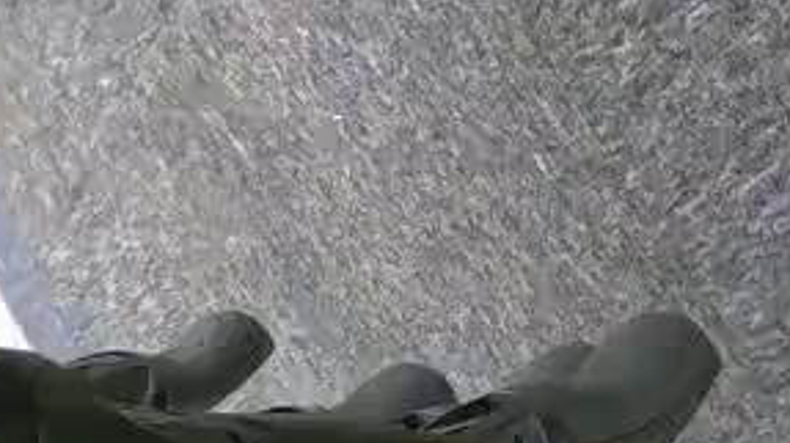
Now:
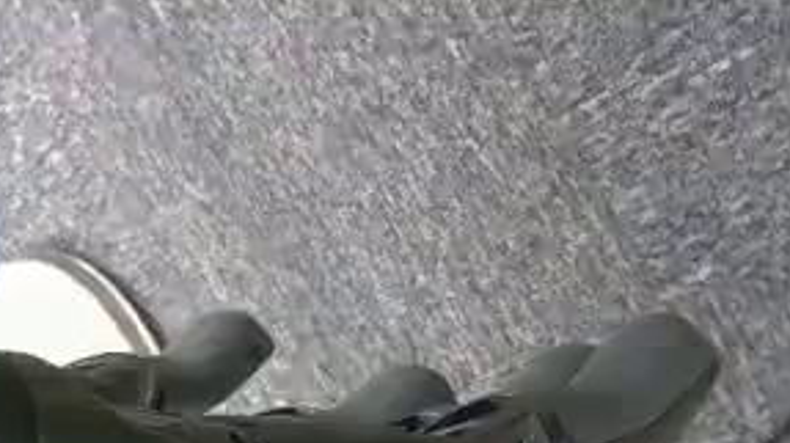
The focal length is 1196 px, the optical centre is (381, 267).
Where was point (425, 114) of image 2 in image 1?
[516, 231]
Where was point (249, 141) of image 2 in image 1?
[339, 273]
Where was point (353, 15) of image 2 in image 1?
[436, 138]
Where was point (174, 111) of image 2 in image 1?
[263, 248]
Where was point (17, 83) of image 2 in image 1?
[108, 233]
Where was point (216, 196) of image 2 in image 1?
[309, 330]
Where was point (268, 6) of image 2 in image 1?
[350, 138]
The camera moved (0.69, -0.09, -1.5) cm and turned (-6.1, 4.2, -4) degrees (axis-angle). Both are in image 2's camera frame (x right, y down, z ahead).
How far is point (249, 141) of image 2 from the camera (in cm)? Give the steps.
Same point in image 1: (339, 273)
Lens distortion: small
Without the rotation = (339, 273) rotated by (6.1, -4.2, 4) degrees = (255, 139)
Disparity in x = 255 - 249 = 6 px, too small to triangulate
Depth by eye ≈ 96.4 cm
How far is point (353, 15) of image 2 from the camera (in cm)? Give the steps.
Same point in image 1: (436, 138)
Lens distortion: small
Without the rotation = (436, 138) rotated by (6.1, -4.2, 4) degrees = (362, 9)
Disparity in x = 362 - 353 = 9 px, too small to triangulate
Depth by eye ≈ 83.7 cm
